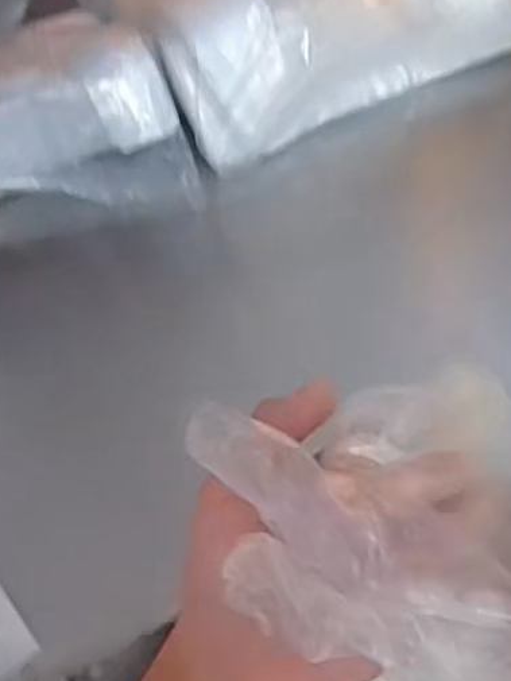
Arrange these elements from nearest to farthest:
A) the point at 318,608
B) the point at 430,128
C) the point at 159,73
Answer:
the point at 318,608 → the point at 159,73 → the point at 430,128

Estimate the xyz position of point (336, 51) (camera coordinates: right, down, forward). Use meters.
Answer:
(0.060, -0.220, 0.690)

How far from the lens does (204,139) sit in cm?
69.1

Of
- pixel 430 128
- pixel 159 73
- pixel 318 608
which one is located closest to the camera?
pixel 318 608

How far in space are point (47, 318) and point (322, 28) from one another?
313 millimetres

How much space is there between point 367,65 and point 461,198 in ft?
0.593

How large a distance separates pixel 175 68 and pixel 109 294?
0.628 feet

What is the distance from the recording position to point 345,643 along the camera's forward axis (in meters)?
0.257

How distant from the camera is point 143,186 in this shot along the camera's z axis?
2.269 feet

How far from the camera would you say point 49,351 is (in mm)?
729

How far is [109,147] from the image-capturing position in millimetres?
669

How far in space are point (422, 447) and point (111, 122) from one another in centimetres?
46.6

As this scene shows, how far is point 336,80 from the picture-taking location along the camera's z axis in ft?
2.310

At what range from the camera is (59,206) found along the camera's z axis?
710 mm

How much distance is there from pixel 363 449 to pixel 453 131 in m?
0.607

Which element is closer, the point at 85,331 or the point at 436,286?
the point at 85,331

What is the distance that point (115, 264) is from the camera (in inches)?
29.07

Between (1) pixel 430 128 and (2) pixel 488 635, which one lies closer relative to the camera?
(2) pixel 488 635

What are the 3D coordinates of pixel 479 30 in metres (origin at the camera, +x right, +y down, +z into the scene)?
(0.178, -0.250, 0.740)

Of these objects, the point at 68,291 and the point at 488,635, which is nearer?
the point at 488,635

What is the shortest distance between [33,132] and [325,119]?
9.10 inches

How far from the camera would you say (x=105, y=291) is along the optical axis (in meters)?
0.741

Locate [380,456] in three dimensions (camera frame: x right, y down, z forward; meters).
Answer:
(0.036, 0.034, 0.264)
